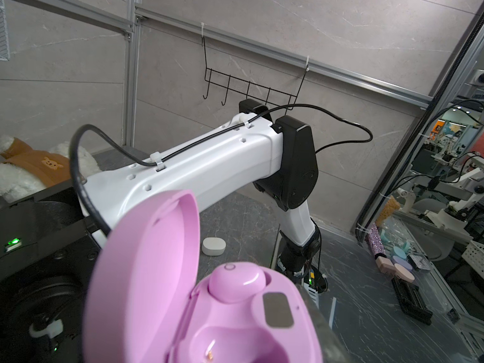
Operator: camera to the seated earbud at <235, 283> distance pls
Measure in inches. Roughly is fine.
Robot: 3in from the camera.
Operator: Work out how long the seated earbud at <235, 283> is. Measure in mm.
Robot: Looks like 21mm.
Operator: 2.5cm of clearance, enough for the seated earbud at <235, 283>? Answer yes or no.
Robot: Yes.
